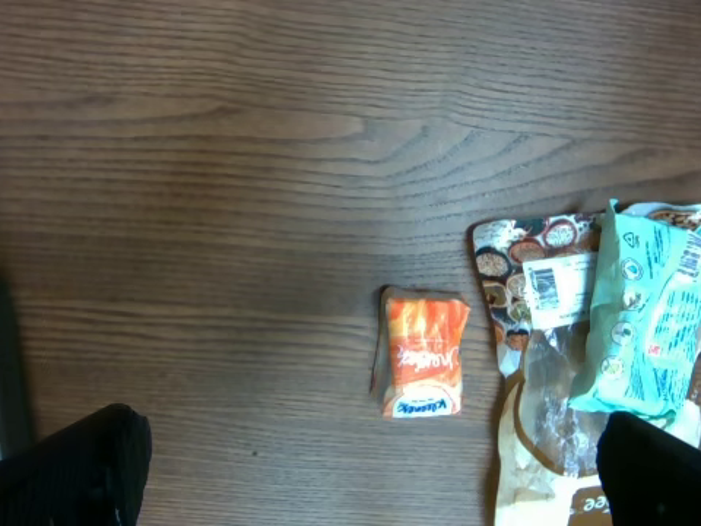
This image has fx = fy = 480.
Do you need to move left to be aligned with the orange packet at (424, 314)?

nope

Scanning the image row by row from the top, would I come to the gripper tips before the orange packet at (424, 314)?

nope

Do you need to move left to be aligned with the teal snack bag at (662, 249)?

nope

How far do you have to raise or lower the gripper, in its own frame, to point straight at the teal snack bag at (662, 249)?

36 mm down

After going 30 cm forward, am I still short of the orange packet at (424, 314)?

nope

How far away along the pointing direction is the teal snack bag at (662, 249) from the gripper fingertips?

about 170 mm

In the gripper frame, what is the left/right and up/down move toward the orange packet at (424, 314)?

32 mm right, 75 mm down

